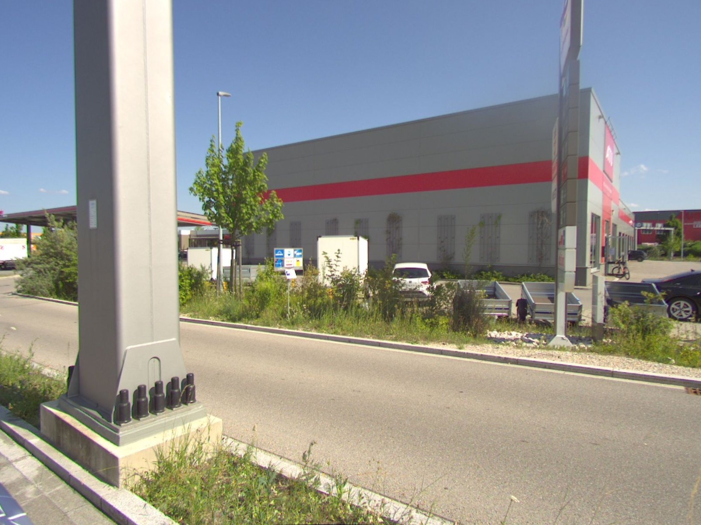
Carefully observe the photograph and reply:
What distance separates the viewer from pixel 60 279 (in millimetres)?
19456

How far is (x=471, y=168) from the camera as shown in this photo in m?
24.0

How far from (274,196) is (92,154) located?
10964 millimetres

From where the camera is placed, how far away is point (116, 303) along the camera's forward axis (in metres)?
14.7

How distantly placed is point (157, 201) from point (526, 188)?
22.0m

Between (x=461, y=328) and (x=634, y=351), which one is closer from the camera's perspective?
(x=634, y=351)

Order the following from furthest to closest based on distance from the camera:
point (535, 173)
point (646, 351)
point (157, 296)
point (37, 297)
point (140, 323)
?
point (535, 173), point (37, 297), point (140, 323), point (646, 351), point (157, 296)

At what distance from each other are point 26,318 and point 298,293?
801 centimetres

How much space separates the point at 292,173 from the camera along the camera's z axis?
3123cm

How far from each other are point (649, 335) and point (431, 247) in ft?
57.1

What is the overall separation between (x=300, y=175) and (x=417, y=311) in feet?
75.1

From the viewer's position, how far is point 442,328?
8194mm

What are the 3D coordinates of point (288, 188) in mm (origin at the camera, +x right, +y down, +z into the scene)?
(-4537, -5210, 31523)

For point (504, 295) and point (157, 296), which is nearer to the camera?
point (157, 296)

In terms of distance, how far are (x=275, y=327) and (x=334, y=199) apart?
20.6 m

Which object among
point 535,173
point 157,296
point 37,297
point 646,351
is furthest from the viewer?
point 535,173

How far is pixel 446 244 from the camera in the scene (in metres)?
24.8

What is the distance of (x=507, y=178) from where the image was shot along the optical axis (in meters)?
22.9

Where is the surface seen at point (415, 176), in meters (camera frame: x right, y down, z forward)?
(3.77, -4.92, 25.83)

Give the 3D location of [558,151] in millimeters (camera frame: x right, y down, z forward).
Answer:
(4297, -2245, 9263)

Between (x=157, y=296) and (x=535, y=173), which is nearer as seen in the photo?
(x=157, y=296)

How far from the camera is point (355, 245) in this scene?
1579cm

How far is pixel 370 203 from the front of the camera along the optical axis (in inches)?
1087
